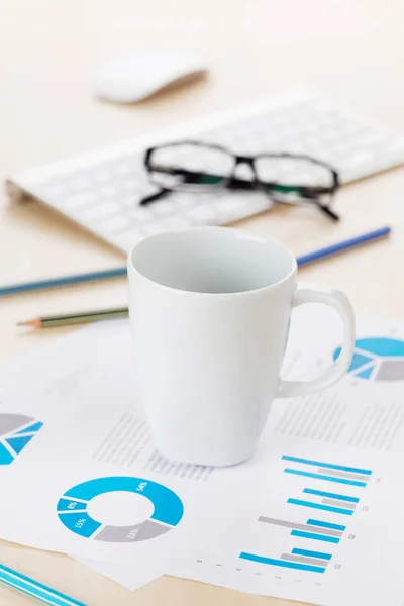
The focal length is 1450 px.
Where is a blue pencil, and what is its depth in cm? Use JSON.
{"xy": [342, 245], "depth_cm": 91.6}
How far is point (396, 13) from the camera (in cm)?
143.0
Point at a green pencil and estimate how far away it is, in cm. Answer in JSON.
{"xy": [77, 318], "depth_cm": 83.8}
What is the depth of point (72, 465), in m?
0.73
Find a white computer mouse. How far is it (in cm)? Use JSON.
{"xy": [144, 74], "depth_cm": 118.0}
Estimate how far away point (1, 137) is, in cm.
107.8
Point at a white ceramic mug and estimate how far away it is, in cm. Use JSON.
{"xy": [217, 338], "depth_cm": 69.2}
